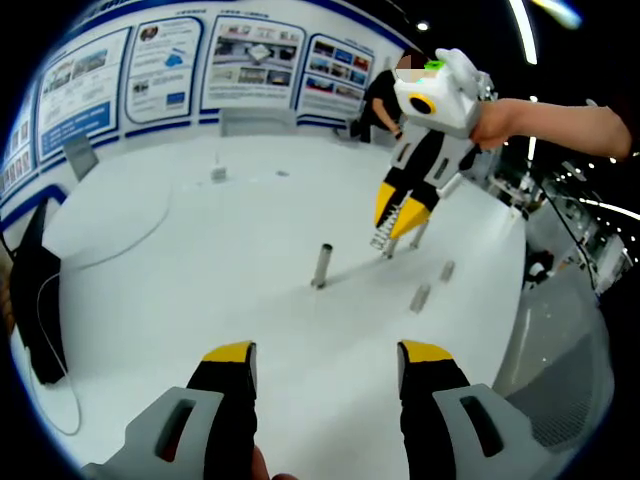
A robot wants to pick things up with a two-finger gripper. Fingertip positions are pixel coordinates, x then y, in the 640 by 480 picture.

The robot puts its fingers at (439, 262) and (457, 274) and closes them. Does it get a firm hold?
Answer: Yes

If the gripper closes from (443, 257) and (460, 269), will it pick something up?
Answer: No

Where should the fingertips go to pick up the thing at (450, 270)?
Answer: [[437, 263], [457, 273]]

